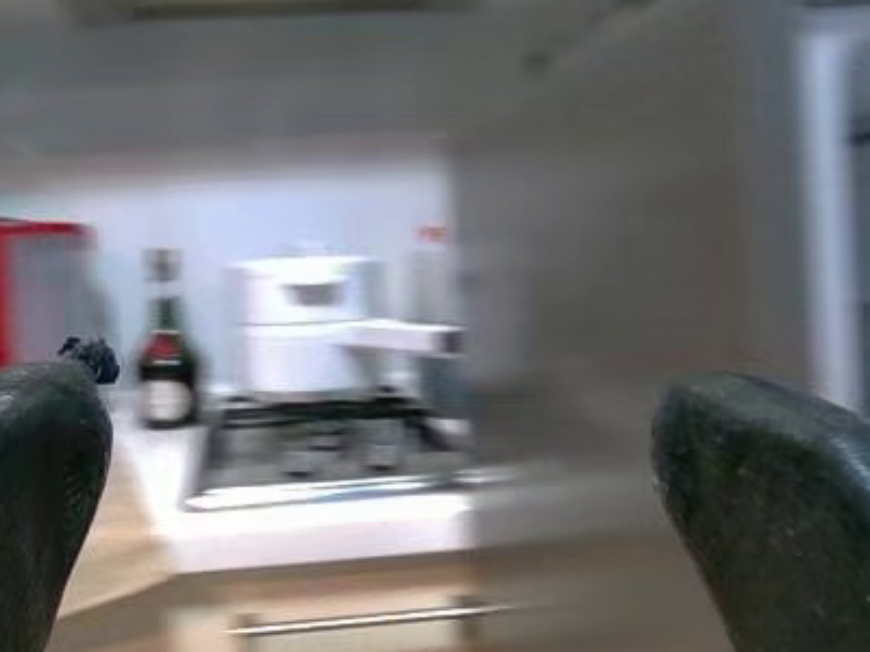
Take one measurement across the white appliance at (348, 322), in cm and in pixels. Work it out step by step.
Real span ≈ 16.3 cm
Edges: (343, 254), (354, 395)
Apparent span = √((354 − 343)² + (395 − 254)²) = 141 px
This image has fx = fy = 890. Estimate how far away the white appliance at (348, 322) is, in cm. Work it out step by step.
Distance from the camera = focal length × real span ÷ apparent span = 890 × 16.3 ÷ 141 = 102.9 cm
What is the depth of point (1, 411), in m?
0.08
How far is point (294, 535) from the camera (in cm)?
71.7
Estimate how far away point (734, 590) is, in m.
0.09
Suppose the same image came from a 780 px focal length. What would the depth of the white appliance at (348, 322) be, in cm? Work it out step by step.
Distance from the camera = focal length × real span ÷ apparent span = 780 × 16.3 ÷ 141 = 90.2 cm
